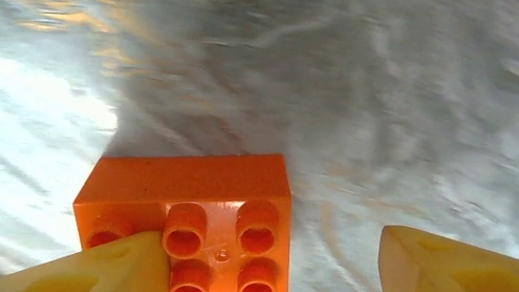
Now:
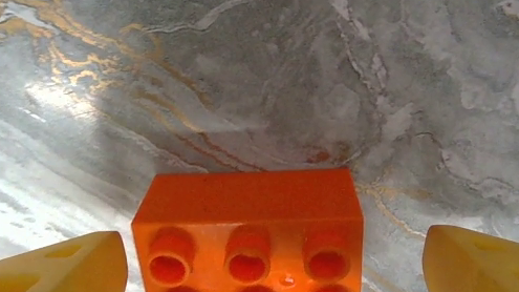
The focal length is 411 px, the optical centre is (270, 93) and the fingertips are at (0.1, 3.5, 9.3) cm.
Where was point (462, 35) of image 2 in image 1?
[471, 83]
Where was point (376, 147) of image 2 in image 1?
[384, 167]
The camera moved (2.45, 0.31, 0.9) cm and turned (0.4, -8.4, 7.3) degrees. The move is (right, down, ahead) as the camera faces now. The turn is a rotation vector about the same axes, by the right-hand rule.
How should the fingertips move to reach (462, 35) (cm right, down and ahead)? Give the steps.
In image 1: (471, 83)
Lens distortion: small
With the camera's turn undone = (471, 83) rotated by (-0.4, 8.4, -7.3) degrees = (549, 53)
Parallax in x = 549 − 462 = 87 px
Pixels from centre = 549 − 270 = 279 px
Depth = (focal length × move right − pixels from centre × move ahead) / parallax = (411 × 2.45 − 279 × 0.9) / 87 = (1006.95 − 251.1) / 87 = 755.85 / 87 = 8.7 cm
Right of the camera = (x − centre x) × depth / focal length = (462 − 270) × 8.7 / 411 = 4.1 cm
Down from the camera = (y − centre y) × depth / focal length = (35 − 93) × 8.7 / 411 = -1.2 cm
Offset = (right, down, depth) − fingertips = (4.1, -1.2, 8.7) − (0.1, 3.5, 9.3) = (4.0, -4.7, -0.6) cm
Between the fingers? no
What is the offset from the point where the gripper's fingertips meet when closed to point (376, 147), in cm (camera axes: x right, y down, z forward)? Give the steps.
In image 1: (384, 167)
Lens distortion: small
With the camera's turn undone = (384, 167) rotated by (-0.4, 8.4, -7.3) degrees = (462, 154)
Parallax in x = 462 − 376 = 86 px
Pixels from centre = 462 − 270 = 192 px
Depth = (focal length × move right − pixels from centre × move ahead) / parallax = (411 × 2.45 − 192 × 0.9) / 86 = (1006.95 − 172.8) / 86 = 834.15 / 86 = 9.7 cm
Right of the camera = (x − centre x) × depth / focal length = (376 − 270) × 9.7 / 411 = 2.5 cm
Down from the camera = (y − centre y) × depth / focal length = (147 − 93) × 9.7 / 411 = 1.3 cm
Offset = (right, down, depth) − fingertips = (2.5, 1.3, 9.7) − (0.1, 3.5, 9.3) = (2.4, -2.2, 0.4) cm
Between the fingers? no
